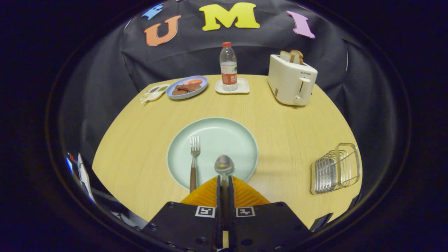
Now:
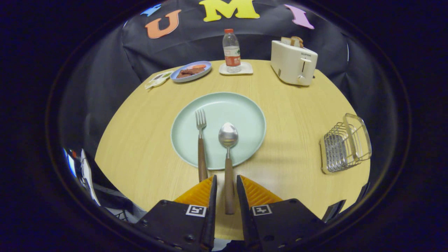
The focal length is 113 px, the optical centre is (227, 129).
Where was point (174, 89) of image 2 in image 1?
[169, 106]
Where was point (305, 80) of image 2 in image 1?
[302, 101]
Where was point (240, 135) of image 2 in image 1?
[233, 163]
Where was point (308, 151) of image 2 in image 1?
[298, 175]
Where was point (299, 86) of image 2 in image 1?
[295, 106]
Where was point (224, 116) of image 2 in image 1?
[217, 142]
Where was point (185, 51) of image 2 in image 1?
[182, 63]
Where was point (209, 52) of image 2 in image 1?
[206, 65]
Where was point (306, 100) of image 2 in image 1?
[301, 122]
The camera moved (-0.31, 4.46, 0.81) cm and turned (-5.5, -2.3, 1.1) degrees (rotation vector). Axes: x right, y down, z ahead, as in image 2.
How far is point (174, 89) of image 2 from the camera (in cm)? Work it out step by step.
Match in image 1: (169, 106)
Lens distortion: too large to triangulate
Depth by eye ≈ 39.7 cm
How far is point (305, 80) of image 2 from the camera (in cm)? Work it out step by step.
Match in image 1: (302, 101)
Lens distortion: too large to triangulate
Depth by eye ≈ 28.1 cm
